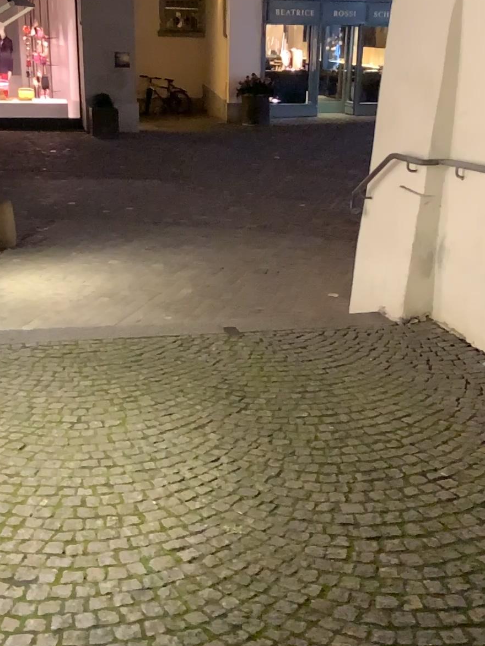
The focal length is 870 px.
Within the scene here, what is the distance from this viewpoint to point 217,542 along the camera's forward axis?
250 cm

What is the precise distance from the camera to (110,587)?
2.25m

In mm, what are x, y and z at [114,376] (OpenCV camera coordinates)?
(-562, 238, 3853)

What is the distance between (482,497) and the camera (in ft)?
9.10

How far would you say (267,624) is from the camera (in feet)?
6.92

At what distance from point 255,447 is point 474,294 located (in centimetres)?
165

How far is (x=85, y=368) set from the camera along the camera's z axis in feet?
13.0

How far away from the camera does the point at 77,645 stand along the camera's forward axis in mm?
2002

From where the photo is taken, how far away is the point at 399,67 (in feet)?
15.9

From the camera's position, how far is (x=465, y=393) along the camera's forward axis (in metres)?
3.66

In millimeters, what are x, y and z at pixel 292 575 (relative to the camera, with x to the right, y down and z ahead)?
(133, 672, 2333)

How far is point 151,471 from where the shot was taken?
293 cm

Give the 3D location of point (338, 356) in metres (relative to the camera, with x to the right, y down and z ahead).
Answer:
(0.46, 0.16, 4.17)
